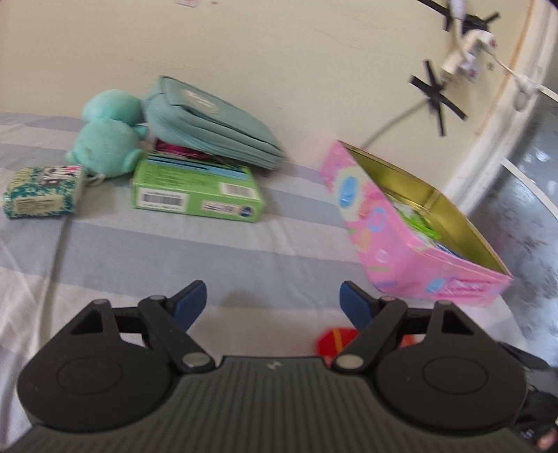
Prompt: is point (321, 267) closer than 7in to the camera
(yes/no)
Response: no

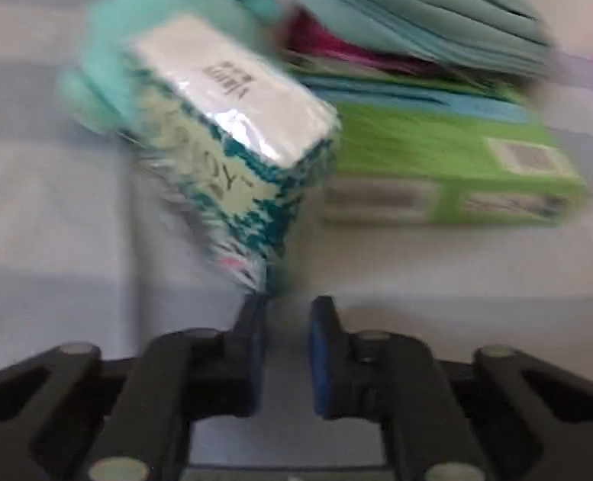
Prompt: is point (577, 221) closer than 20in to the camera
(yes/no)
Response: yes

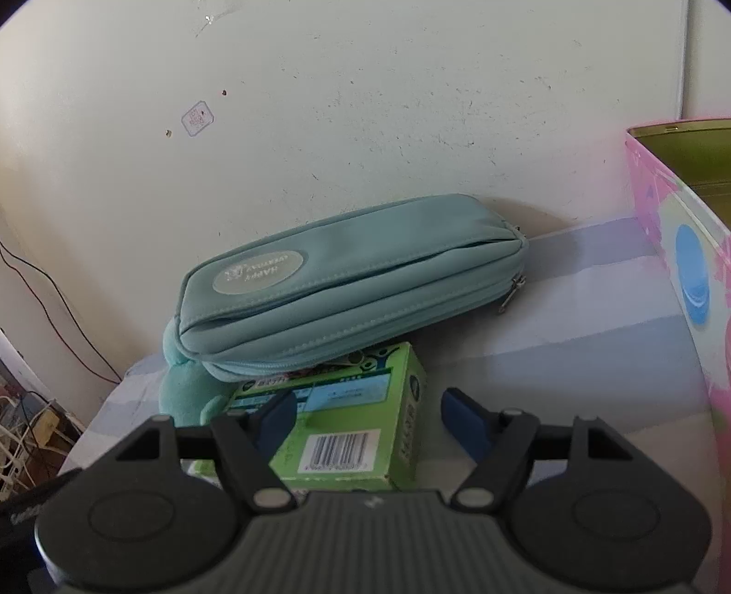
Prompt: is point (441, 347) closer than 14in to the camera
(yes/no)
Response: yes

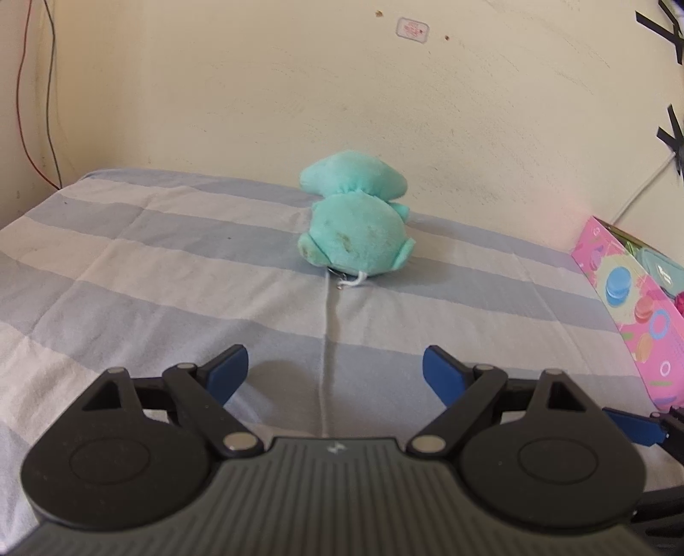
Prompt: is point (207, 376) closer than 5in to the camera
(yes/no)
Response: yes

